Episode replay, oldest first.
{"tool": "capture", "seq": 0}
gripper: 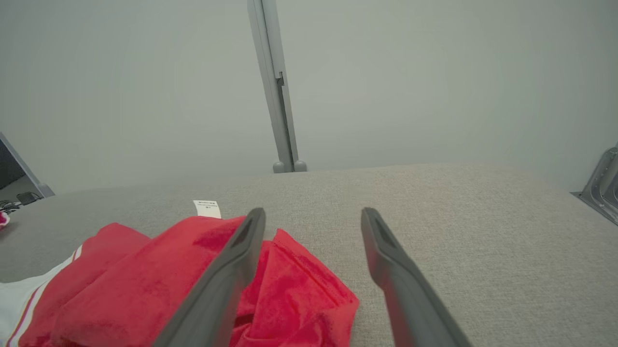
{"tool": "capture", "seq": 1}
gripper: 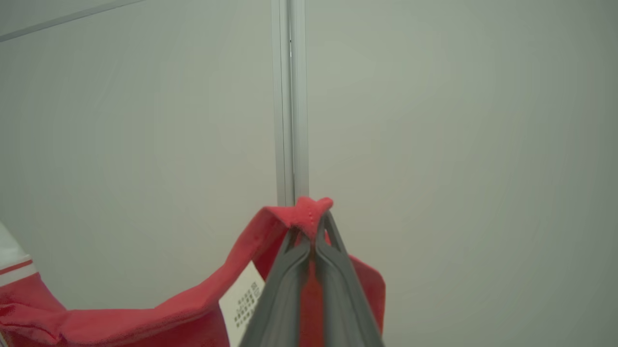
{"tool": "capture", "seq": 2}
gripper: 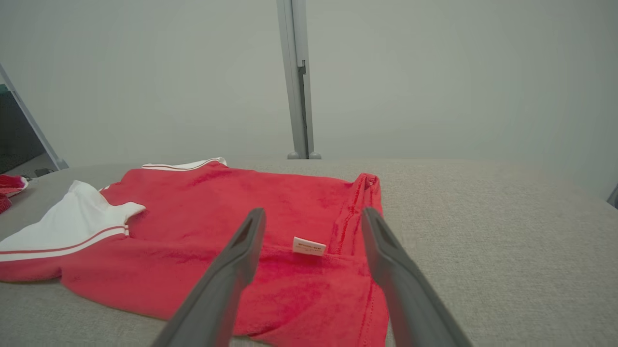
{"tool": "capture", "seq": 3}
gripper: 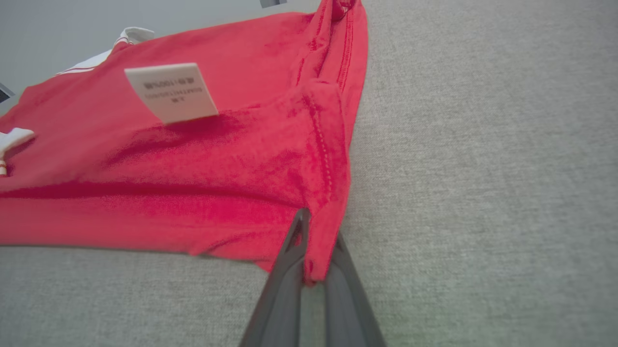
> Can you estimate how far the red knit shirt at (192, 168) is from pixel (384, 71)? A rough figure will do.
5 inches
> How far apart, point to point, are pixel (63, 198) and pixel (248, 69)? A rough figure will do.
6 inches
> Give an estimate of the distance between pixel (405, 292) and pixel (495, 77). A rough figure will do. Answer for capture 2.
29 inches
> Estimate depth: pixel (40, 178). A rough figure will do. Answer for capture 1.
25 inches
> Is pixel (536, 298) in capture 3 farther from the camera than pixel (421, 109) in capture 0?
no
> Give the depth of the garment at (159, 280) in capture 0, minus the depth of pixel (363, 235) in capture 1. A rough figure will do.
-12 inches
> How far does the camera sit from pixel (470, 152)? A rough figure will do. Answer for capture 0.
28 inches
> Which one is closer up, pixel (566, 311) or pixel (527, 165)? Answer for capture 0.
pixel (566, 311)
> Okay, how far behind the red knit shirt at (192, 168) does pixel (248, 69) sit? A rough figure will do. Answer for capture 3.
2 inches
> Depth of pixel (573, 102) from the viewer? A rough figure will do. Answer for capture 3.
5 inches
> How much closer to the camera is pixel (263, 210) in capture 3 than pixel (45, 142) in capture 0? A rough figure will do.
27 inches
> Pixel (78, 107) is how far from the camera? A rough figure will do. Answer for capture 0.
28 inches
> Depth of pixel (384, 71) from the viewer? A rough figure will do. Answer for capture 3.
6 inches
